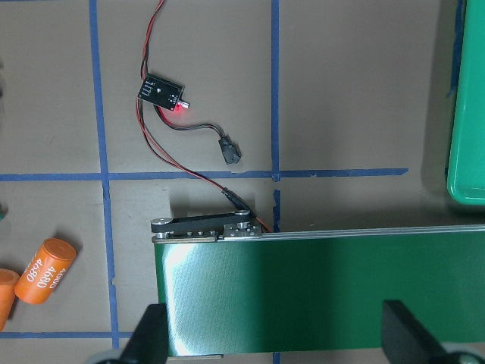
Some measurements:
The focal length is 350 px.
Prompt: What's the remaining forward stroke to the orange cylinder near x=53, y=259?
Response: 29.5 centimeters

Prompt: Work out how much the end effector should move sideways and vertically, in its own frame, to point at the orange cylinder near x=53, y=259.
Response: Left 26.8 centimeters, down 7.8 centimeters

